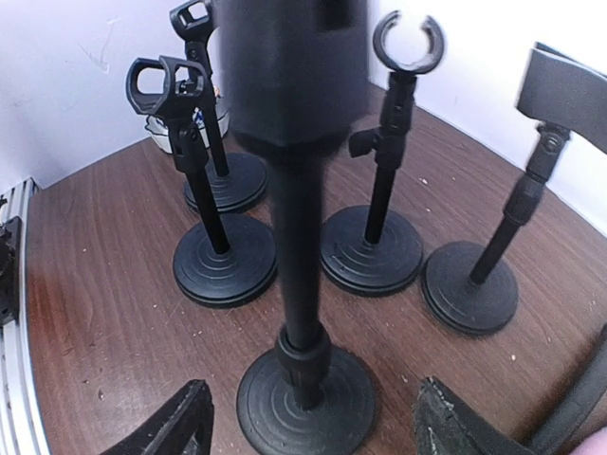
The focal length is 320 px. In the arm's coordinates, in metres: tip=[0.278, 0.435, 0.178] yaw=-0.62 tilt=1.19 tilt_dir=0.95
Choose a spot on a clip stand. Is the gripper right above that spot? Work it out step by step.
Clip stand: pixel (222, 274)
Going straight down, the gripper lands at: (313, 443)
Error right in the picture ≈ -0.084 m
Error up in the picture ≈ 0.147 m
Picture right, in the arm's axes = (cos(yaw), sin(yaw)) = (cos(-0.62), sin(-0.62)) = (0.814, -0.581)
Picture up, in the arm's axes = (-sin(yaw), cos(yaw)) = (0.581, 0.814)
Move = error right × picture right + error up × picture up = -0.084 × (0.814, -0.581) + 0.147 × (0.581, 0.814) = (0.017, 0.168) m
New position = tip + move = (0.278, 0.435) + (0.017, 0.168) = (0.295, 0.603) m
Distance to move = √(0.017² + 0.168²) = 0.169 m
Lined up (within 0.02 m)? 0.169 ≥ 0.02, so no
